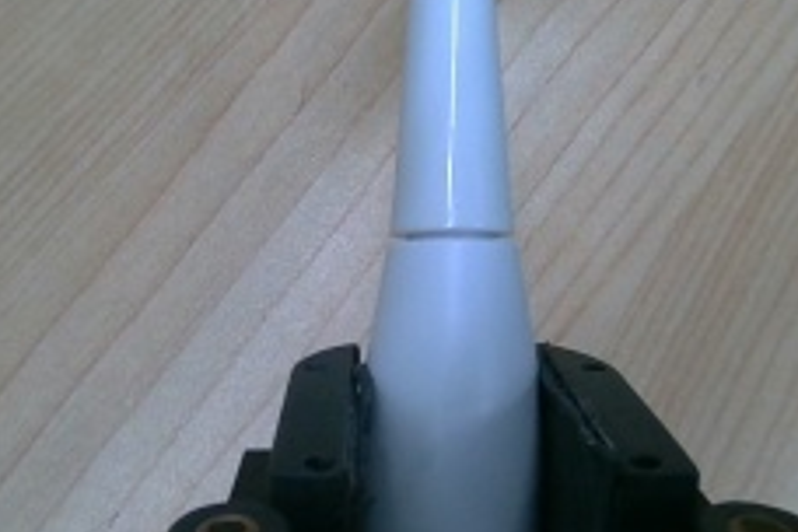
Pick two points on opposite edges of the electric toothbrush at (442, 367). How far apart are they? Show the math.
Actual size ≈ 2.1 cm
Edge pixels: (369, 367), (533, 367)
Size in pixels = 533 - 369 = 164 px
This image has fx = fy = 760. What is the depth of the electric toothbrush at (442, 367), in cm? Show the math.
Distance = focal length * actual size / size in pixels = 760 * 2.1 / 164 = 9.7 cm
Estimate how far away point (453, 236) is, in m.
0.094
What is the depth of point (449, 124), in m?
0.095
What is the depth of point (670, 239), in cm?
14.2
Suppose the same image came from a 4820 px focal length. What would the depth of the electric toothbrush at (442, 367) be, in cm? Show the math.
Distance = focal length * actual size / size in pixels = 4820 * 2.1 / 164 = 61.7 cm
